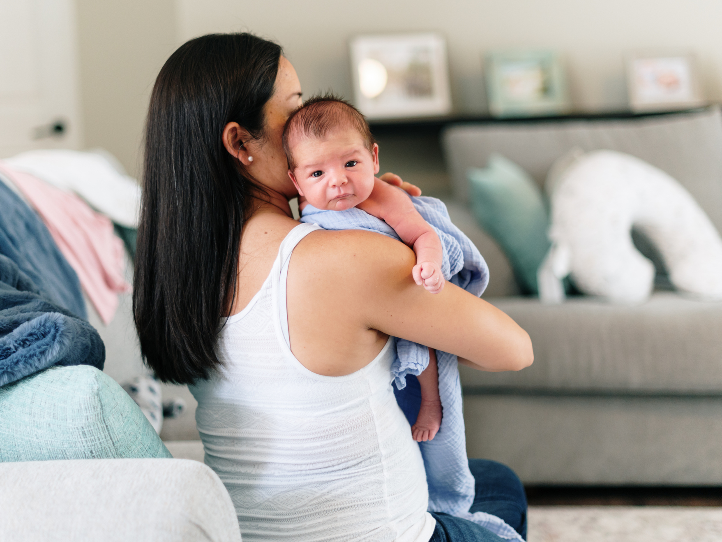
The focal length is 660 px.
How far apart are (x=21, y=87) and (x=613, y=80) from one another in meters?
2.69

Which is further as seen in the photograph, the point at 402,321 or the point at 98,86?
the point at 98,86

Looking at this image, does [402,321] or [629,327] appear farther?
[629,327]

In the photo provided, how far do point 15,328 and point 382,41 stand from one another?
2.49m

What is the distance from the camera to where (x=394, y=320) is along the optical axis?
2.40 feet

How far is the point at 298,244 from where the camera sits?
0.71 meters

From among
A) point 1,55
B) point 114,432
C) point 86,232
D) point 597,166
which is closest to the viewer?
point 114,432

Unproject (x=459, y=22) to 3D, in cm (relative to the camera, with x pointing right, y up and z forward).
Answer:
(45, 114, 303)

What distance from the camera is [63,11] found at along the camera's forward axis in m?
3.15

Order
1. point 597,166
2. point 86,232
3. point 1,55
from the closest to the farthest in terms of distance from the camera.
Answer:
1. point 86,232
2. point 597,166
3. point 1,55

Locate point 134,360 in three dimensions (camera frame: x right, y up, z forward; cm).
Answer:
(-55, -21, 161)

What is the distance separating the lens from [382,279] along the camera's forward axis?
2.32ft

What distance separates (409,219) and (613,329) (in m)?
1.16

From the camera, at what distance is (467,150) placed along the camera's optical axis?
241cm

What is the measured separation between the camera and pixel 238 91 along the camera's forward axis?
2.49 feet

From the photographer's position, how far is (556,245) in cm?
192

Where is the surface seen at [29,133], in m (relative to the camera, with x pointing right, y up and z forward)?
(-1.53, 0.63, 3.07)

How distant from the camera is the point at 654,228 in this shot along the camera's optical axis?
1.97 metres

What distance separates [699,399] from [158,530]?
62.9 inches

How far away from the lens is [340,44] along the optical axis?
308 cm

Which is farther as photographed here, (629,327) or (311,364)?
(629,327)

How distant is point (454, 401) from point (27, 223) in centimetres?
99

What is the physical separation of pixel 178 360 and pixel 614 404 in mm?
1354
